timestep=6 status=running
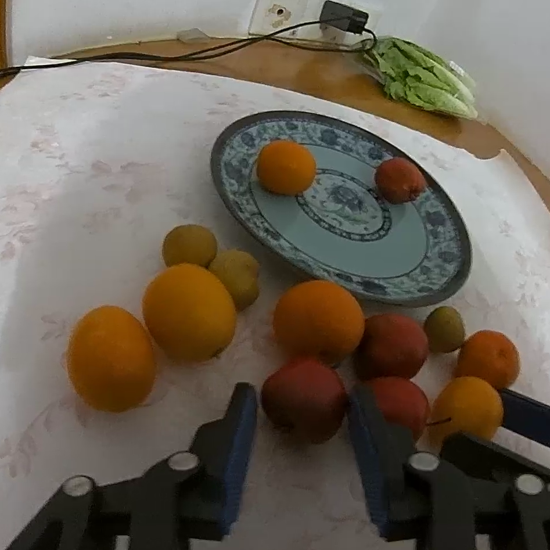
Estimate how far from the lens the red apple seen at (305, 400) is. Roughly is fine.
Roughly 115 millimeters from the viewpoint.
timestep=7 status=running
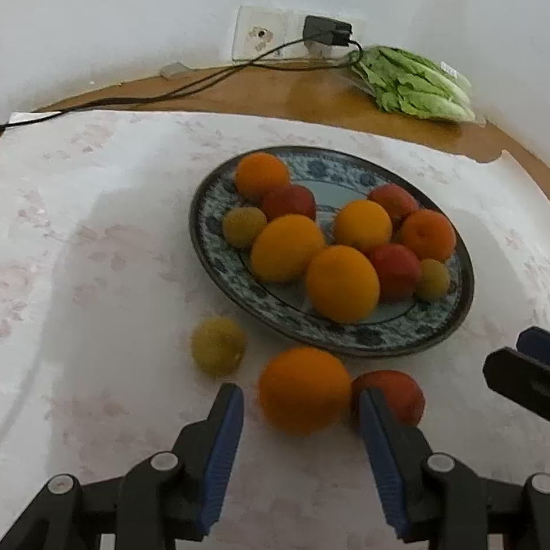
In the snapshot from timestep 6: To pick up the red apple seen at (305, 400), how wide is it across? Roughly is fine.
Around 29 millimeters, I'd say.
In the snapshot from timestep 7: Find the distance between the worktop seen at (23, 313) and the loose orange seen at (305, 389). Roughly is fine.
Estimated: 147 millimeters.
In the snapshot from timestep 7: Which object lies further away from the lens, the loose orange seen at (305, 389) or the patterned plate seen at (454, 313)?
Looks like the patterned plate.
